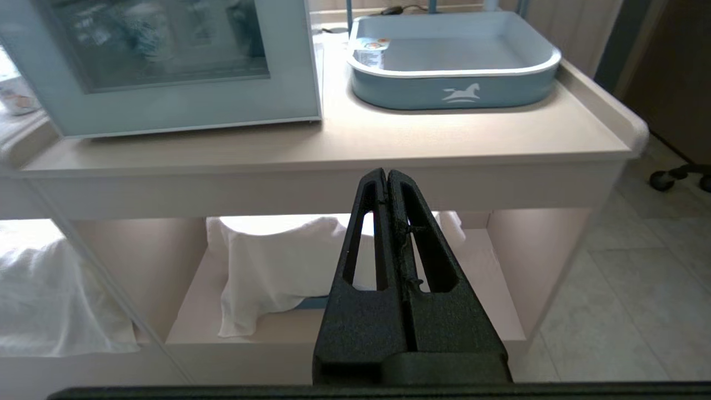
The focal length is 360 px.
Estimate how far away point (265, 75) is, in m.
0.484
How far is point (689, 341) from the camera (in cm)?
119.1
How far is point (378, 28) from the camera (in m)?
0.798
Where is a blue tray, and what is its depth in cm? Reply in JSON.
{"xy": [452, 61], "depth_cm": 71.7}
